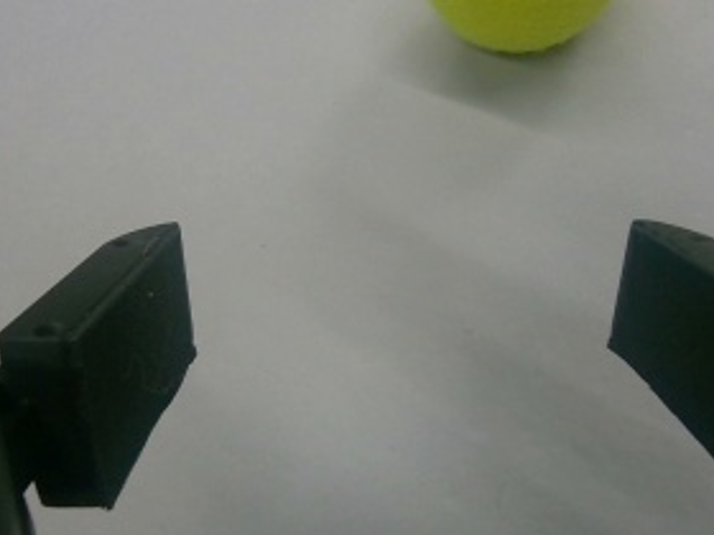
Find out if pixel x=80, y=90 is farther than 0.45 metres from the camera no
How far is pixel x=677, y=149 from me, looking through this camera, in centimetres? The z-distance from the camera to pixel x=677, y=149 is 16.0 centimetres.
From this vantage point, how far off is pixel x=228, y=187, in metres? The camera is separated from pixel x=228, y=187 by 0.196 metres.
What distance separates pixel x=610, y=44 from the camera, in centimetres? Relative to the camera, pixel x=610, y=44 sits at a depth of 18.0 centimetres.
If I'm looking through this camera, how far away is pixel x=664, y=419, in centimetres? The distance from the camera to pixel x=664, y=419 is 13.3 centimetres.
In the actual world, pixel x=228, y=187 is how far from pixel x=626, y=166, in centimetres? Measured in 3D, the distance from pixel x=228, y=187 to pixel x=626, y=166 is 12.9 centimetres.
